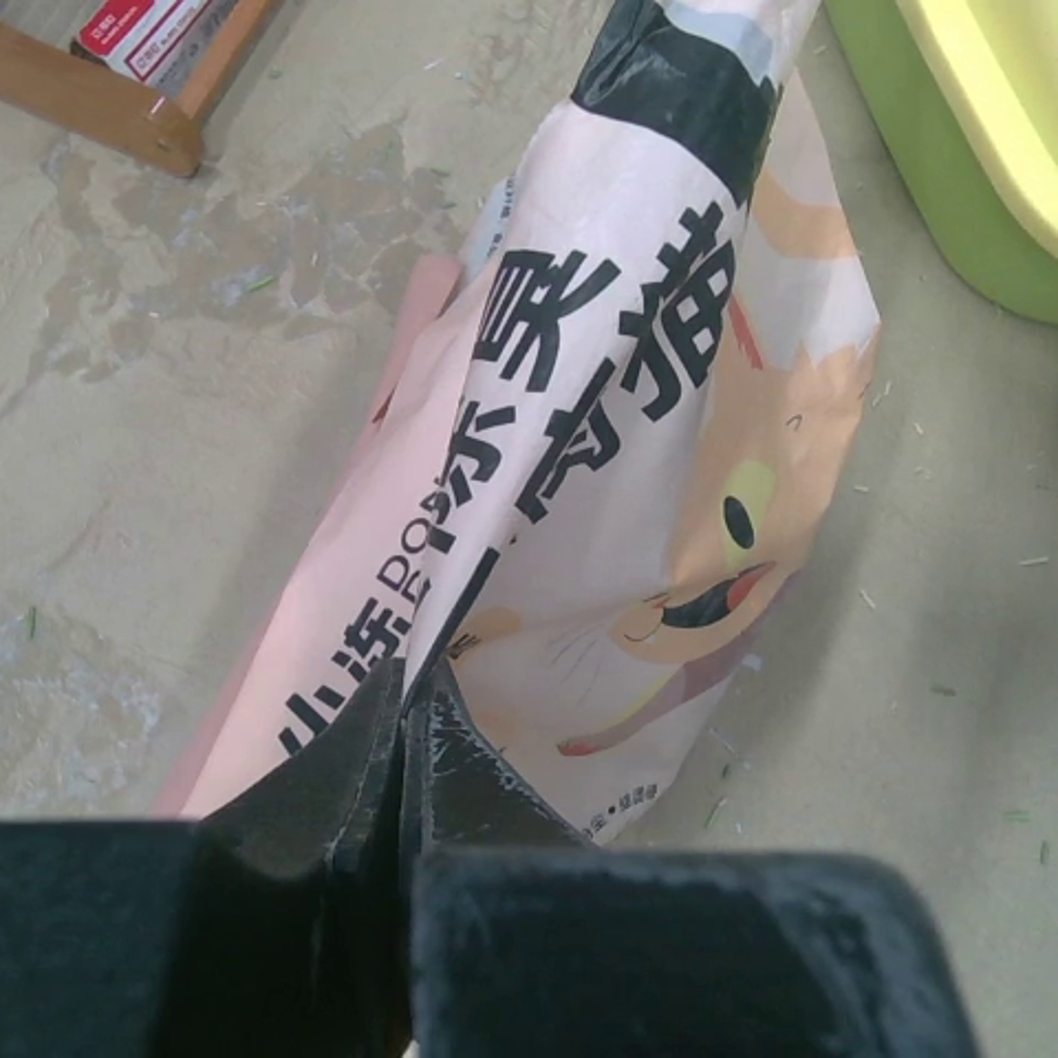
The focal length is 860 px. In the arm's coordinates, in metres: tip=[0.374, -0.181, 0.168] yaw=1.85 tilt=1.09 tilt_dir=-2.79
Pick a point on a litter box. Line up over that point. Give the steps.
Litter box: at (1010, 104)
Spot straight below the gripper: (493, 718)
Gap right in the image ≈ 0.148 m
Gap up in the image ≈ 0.154 m
Image right, in the arm's axes = (cos(yaw), sin(yaw)) = (cos(1.85), sin(1.85)) = (-0.276, 0.961)
Image up, in the arm's axes = (-sin(yaw), cos(yaw)) = (-0.961, -0.276)
Move = gap right × image right + gap up × image up = 0.148 × (-0.276, 0.961) + 0.154 × (-0.961, -0.276) = (-0.189, 0.100) m
New position = tip + move = (0.374, -0.181) + (-0.189, 0.100) = (0.185, -0.081) m
Distance to move = √((-0.189)² + 0.100²) = 0.214 m
Lined up before the move (within 0.02 m)? 0.214 ≥ 0.02, so no
